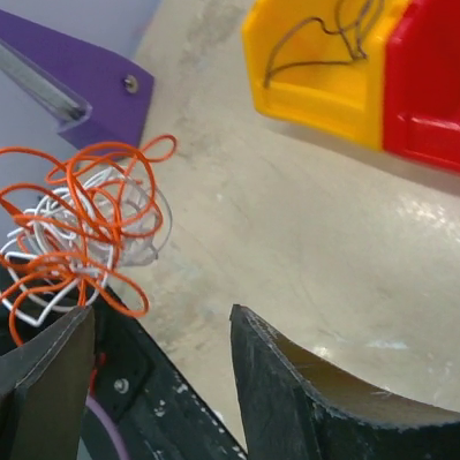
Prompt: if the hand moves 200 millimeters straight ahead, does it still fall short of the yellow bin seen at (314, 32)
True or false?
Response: true

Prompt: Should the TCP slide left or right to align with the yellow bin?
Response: right

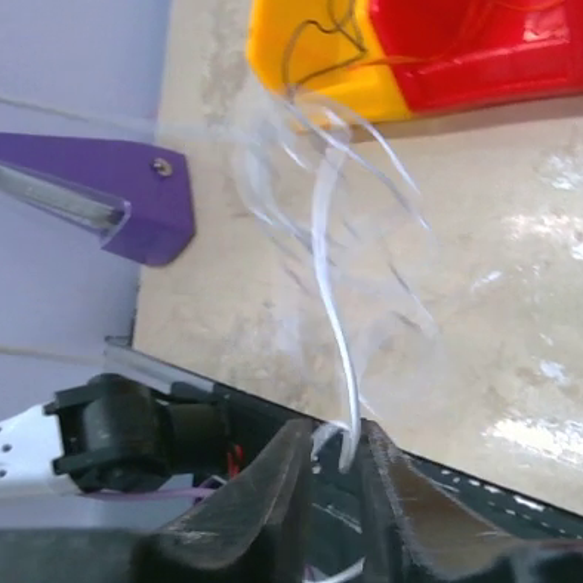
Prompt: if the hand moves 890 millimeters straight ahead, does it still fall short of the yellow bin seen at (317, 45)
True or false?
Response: false

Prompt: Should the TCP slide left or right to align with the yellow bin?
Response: left

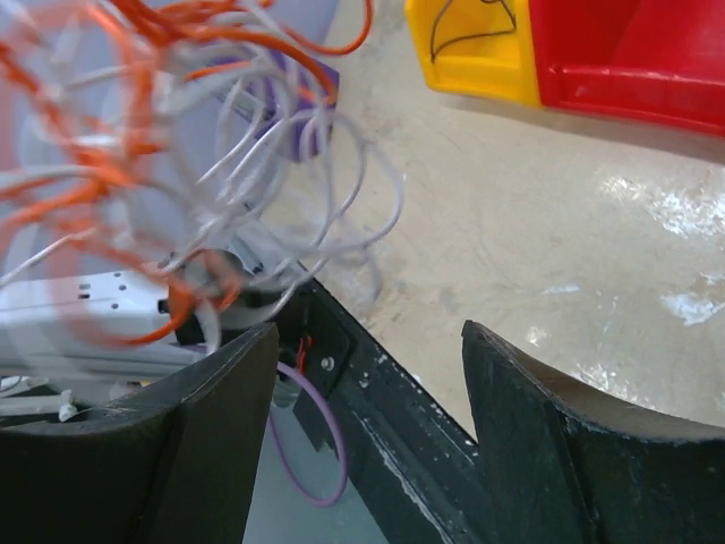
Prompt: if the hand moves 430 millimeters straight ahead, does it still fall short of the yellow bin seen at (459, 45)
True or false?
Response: false

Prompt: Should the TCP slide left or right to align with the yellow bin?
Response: right

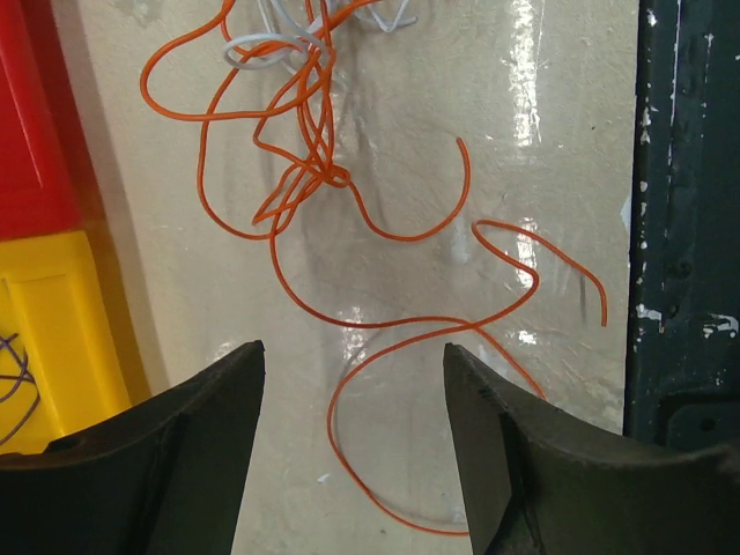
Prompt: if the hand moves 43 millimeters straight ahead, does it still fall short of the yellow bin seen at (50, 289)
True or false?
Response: false

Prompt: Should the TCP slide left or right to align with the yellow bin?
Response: left

